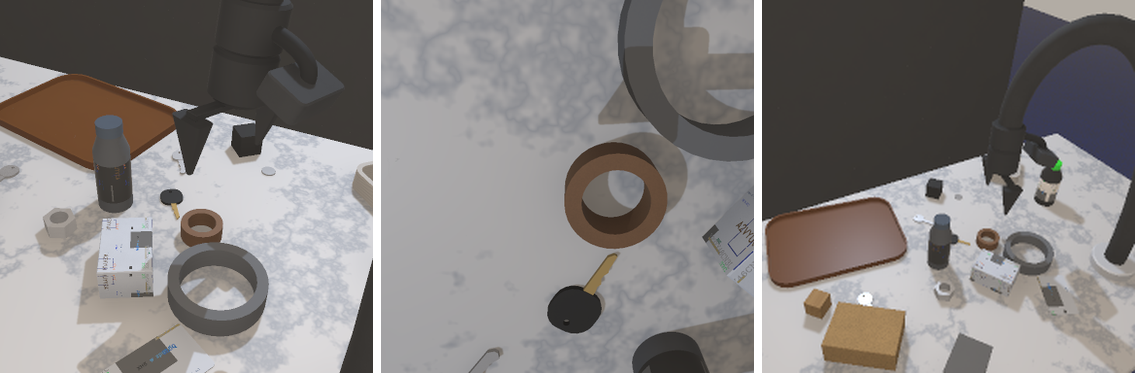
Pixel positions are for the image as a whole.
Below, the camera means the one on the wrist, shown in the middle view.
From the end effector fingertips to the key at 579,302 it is 123 mm.
